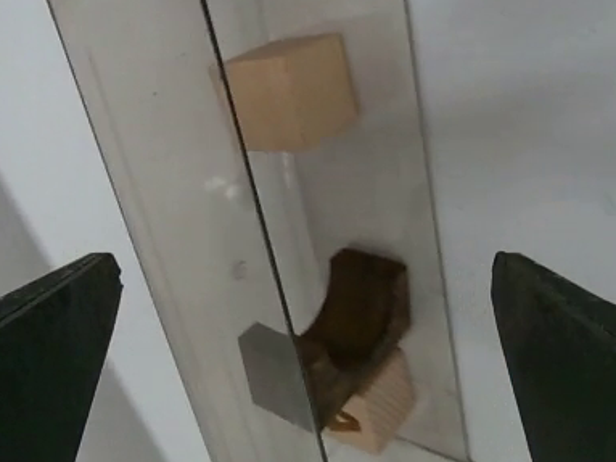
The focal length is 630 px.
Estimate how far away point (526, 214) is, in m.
0.198
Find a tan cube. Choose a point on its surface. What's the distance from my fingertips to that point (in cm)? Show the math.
Where the fingertips would meet: pixel (299, 266), depth ≈ 14.9 cm
Tan cube: pixel (375, 412), depth ≈ 24.7 cm
Ahead = object depth - fingertip depth = 24.7 - 14.9 = 9.8 cm
Right of the fingertips ≈ 2.6 cm
Down from the fingertips ≈ 6.8 cm
Distance = √(ahead² + right² + down²) = √(9.8² + 2.6² + 6.8²) = 12.2 cm
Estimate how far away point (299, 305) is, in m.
0.257
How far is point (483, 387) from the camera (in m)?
0.242
